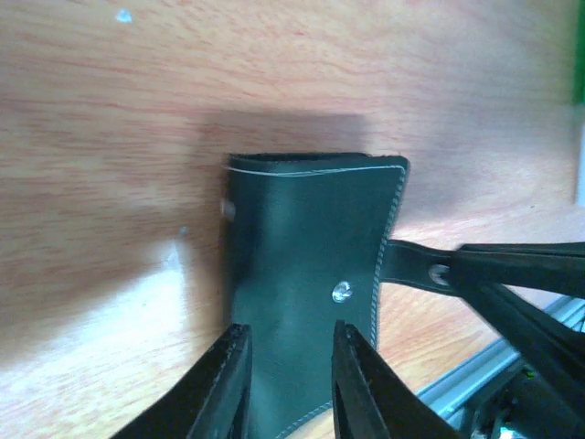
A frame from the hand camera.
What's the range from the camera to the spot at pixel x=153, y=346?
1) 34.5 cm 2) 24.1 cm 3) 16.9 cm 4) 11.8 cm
4
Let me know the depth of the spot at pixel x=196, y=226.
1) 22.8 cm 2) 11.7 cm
2
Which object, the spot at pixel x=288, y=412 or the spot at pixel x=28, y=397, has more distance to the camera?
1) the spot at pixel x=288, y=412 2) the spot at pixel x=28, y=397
1
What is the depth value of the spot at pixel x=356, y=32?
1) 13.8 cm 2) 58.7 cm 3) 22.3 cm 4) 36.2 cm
1
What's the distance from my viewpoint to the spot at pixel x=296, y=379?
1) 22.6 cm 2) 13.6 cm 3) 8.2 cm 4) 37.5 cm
2
